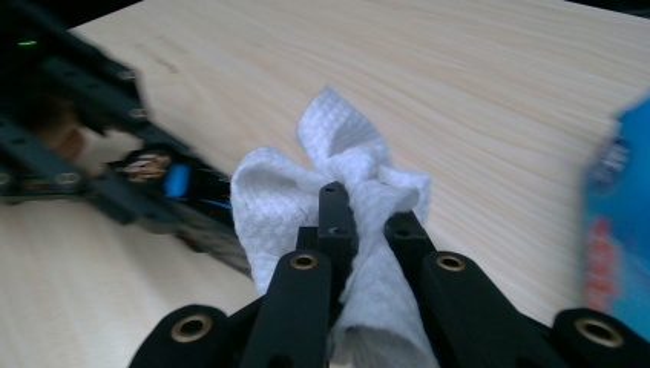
Depth reading at the crumpled white wipe at pixel [338, 177], in centimeters? Round it. Return JSON. -> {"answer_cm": 10}
Figure out whether the point at [597, 52] or the point at [137, 86] is nearer the camera. Return JSON. -> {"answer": "point at [137, 86]"}
depth of the point at [247, 36]
[centimeters] Round it. Return JSON. -> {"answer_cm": 36}
Check the photo: how much farther is the point at [163, 39] than the point at [476, 233], in centimeters? Round it. Return JSON. -> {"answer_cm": 19}
